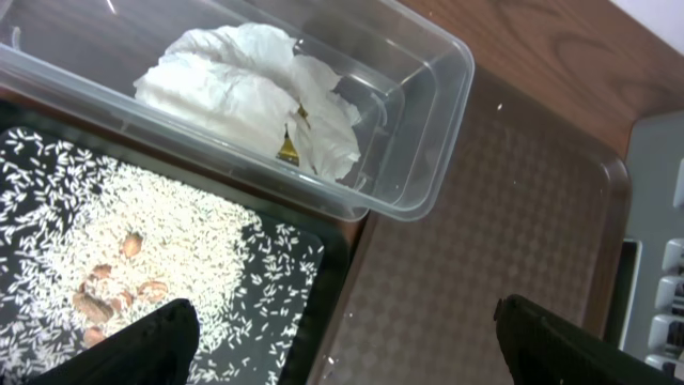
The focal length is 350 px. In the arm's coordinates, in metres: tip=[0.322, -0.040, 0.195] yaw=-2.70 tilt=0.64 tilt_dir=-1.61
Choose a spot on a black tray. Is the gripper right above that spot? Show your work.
Black tray: pixel (324, 266)
Going straight down, the gripper lands at: (262, 257)
Error right in the image ≈ 0.052 m
Error up in the image ≈ -0.008 m
Image right, in the arm's axes = (cos(yaw), sin(yaw)) = (cos(-2.70), sin(-2.70)) = (-0.904, -0.427)
Image up, in the arm's axes = (-sin(yaw), cos(yaw)) = (0.427, -0.904)
Move = error right × image right + error up × image up = 0.052 × (-0.904, -0.427) + (-0.008) × (0.427, -0.904) = (-0.050, -0.015) m
New position = tip + move = (0.322, -0.040) + (-0.050, -0.015) = (0.272, -0.055) m
Length of the move = √((-0.050)² + (-0.015)²) = 0.052 m
Lined up (within 0.02 m)? 0.052 ≥ 0.02, so no
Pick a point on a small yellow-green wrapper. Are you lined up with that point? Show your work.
Small yellow-green wrapper: pixel (291, 149)
Going straight down, the gripper lands at: (262, 257)
Error right in the image ≈ 0.012 m
Error up in the image ≈ 0.081 m
Image right, in the arm's axes = (cos(yaw), sin(yaw)) = (cos(-2.70), sin(-2.70)) = (-0.904, -0.427)
Image up, in the arm's axes = (-sin(yaw), cos(yaw)) = (0.427, -0.904)
Move = error right × image right + error up × image up = 0.012 × (-0.904, -0.427) + 0.081 × (0.427, -0.904) = (0.024, -0.078) m
New position = tip + move = (0.322, -0.040) + (0.024, -0.078) = (0.346, -0.118) m
Length of the move = √(0.024² + (-0.078)²) = 0.082 m
Lined up (within 0.02 m)? 0.082 ≥ 0.02, so no
